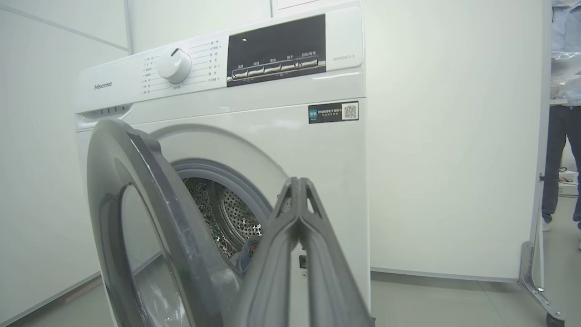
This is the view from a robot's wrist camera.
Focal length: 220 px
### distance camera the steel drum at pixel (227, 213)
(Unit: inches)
29.0 in, roughly.

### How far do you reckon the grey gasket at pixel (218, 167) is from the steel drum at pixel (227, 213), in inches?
The distance is about 17.6 in.

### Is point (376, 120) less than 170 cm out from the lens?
yes

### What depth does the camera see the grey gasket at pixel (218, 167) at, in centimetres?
Around 33.0 cm.

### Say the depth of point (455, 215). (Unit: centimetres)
78.6 cm from the camera.

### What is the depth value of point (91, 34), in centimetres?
The depth is 76.6 cm.

